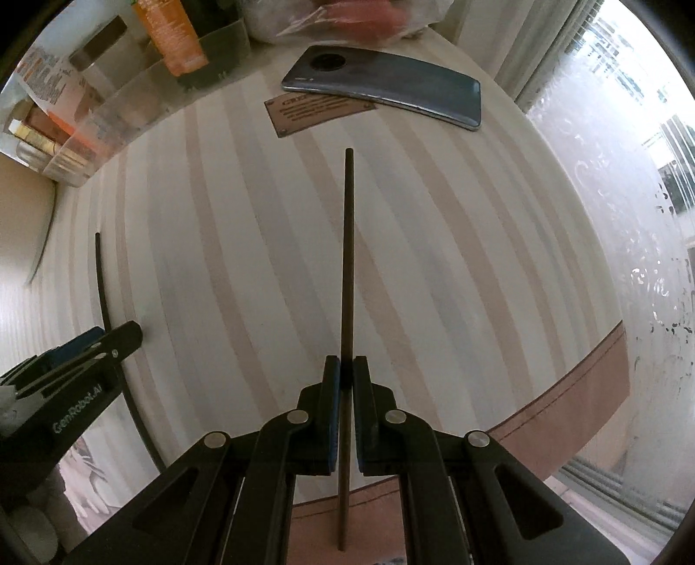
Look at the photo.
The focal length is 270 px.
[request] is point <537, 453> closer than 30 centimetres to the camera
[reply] yes
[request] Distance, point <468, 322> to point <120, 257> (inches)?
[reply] 11.5 inches
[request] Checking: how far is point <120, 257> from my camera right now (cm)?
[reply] 17.2 centimetres
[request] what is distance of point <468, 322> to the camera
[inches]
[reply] 6.8 inches
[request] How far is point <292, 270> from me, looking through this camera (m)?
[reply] 0.173 metres
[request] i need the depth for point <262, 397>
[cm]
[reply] 16.8 centimetres
